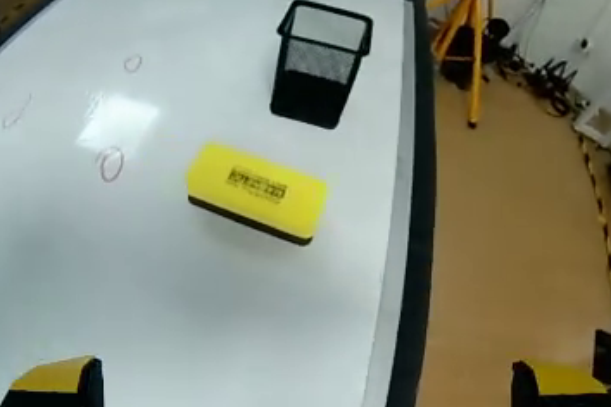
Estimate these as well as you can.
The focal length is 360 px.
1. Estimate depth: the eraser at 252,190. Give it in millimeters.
276 mm
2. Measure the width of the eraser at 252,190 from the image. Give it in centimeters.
5.5 cm
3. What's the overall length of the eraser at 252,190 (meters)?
0.110 m
